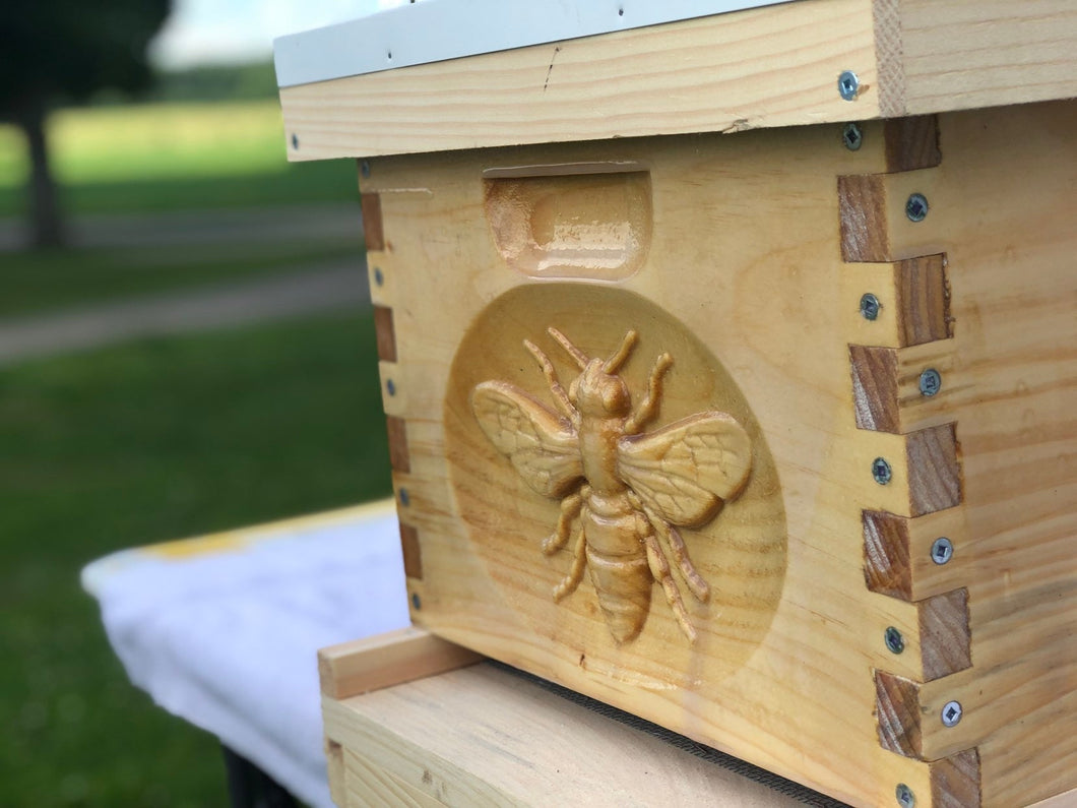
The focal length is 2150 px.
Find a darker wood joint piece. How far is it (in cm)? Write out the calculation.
Pixel: (945, 633)
Opposite edges: (941, 677), (947, 593)
Apparent size = √((947 - 941)² + (677 - 593)²) = 84 px
Physical size ≈ 3.1 cm
Depth = focal length · physical size / apparent size = 2150 · 3.1 / 84 = 79.3 cm
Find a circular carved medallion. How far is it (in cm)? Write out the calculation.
Pixel: (616, 484)
Opposite edges: (506, 293), (725, 675)
Apparent size = √((725 - 506)² + (675 - 293)²) = 440 px
Physical size ≈ 18.4 cm
Depth = focal length · physical size / apparent size = 2150 · 18.4 / 440 = 89.9 cm
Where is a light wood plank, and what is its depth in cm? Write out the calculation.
Pixel: (387, 661)
Opposite edges: (318, 671), (478, 654)
Apparent size = √((478 - 318)² + (671 - 654)²) = 161 px
Physical size ≈ 7.7 cm
Depth = focal length · physical size / apparent size = 2150 · 7.7 / 161 = 102.8 cm
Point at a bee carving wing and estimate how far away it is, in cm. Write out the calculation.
Pixel: (687, 467)
Opposite edges: (622, 479), (751, 452)
Apparent size = √((751 - 622)² + (479 - 452)²) = 132 px
Physical size ≈ 5.2 cm
Depth = focal length · physical size / apparent size = 2150 · 5.2 / 132 = 84.7 cm
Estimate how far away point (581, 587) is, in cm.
94.0
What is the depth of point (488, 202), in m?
0.939
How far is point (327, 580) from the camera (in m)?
1.290
